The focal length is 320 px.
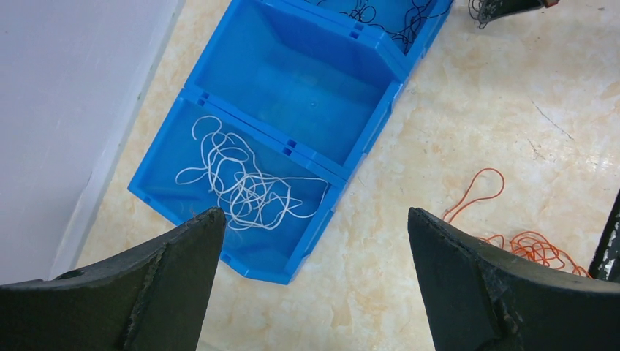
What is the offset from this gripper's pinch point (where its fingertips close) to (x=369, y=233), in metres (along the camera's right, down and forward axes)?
(0.075, 0.061, 0.286)

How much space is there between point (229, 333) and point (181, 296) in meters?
0.423

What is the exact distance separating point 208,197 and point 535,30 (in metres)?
0.517

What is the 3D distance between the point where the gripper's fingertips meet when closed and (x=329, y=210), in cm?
25.6

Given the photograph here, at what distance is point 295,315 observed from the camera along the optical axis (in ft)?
1.467

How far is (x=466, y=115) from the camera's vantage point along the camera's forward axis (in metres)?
0.421

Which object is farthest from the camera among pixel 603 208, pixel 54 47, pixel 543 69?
pixel 54 47

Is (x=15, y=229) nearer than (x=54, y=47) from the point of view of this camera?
No

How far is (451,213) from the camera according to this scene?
41.2 cm

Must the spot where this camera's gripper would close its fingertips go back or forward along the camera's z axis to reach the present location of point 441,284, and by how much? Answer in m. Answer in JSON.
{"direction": "back", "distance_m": 0.040}

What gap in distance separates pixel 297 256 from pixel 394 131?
21.6cm

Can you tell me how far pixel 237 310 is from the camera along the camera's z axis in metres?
0.470

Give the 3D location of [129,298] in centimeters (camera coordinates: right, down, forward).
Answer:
(-4.5, 3.0, 7.5)

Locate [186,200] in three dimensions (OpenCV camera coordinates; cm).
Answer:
(-18.8, 3.7, 46.0)

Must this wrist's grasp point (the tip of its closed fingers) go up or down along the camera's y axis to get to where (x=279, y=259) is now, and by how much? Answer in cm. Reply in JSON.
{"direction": "down", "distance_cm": 9.6}

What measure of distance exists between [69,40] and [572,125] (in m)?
0.700

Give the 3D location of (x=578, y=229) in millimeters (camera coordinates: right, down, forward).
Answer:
(316, 64, 374)

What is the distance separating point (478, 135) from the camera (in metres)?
0.415

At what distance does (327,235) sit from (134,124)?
1.337 ft

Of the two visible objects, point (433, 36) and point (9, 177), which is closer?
point (433, 36)

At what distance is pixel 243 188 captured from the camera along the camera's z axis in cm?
45.0

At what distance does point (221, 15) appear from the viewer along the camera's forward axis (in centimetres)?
54.3

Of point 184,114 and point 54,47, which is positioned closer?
point 184,114

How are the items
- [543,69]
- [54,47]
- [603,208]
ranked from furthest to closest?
[54,47] → [543,69] → [603,208]

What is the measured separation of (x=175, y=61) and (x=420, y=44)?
0.415 meters

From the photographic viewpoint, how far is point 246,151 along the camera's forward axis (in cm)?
49.1

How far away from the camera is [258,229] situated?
467 millimetres
